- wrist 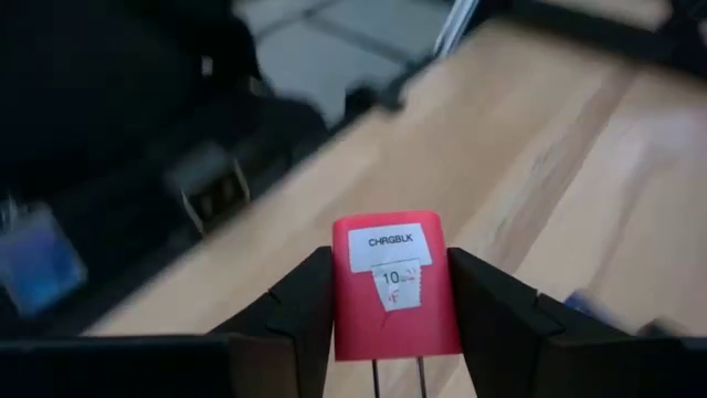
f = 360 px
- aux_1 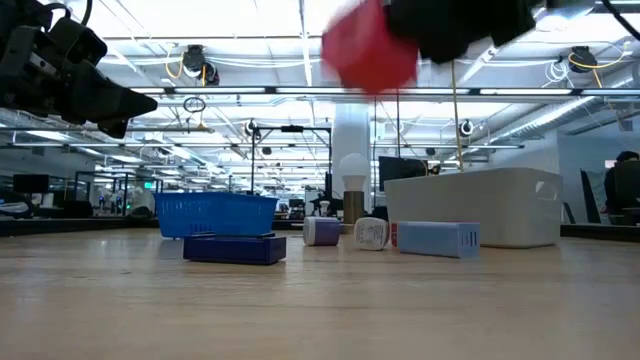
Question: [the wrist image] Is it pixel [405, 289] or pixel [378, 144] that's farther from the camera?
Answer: pixel [378, 144]

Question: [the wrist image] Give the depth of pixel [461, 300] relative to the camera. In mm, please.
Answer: 90

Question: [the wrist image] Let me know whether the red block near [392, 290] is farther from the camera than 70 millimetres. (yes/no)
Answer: yes

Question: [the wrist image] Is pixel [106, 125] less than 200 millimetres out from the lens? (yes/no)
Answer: no

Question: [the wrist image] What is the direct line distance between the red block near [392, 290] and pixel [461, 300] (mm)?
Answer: 18

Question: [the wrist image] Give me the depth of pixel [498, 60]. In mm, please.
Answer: 410

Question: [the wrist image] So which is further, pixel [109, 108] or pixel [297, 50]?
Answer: pixel [297, 50]

